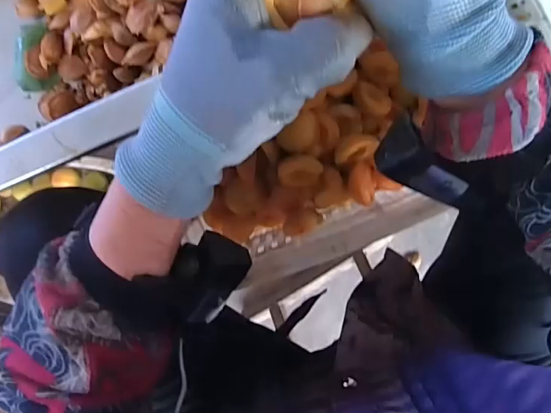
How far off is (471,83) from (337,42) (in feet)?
0.208

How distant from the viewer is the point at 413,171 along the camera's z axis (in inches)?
9.44

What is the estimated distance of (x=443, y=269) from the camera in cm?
42.2

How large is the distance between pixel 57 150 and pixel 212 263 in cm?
11.8

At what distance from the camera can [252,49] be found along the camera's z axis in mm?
168

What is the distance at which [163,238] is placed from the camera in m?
0.225

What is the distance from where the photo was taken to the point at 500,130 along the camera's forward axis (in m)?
0.180

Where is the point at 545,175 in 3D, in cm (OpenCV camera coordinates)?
(13.1, -0.9, 19.9)

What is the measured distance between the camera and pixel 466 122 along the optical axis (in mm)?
189

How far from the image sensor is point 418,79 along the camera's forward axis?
0.195m

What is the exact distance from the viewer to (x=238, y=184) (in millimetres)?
550

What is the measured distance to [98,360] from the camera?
8.88 inches

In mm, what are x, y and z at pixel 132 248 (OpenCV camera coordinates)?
(-68, 22, 217)

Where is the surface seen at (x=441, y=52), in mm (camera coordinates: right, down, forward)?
(69, -61, 176)
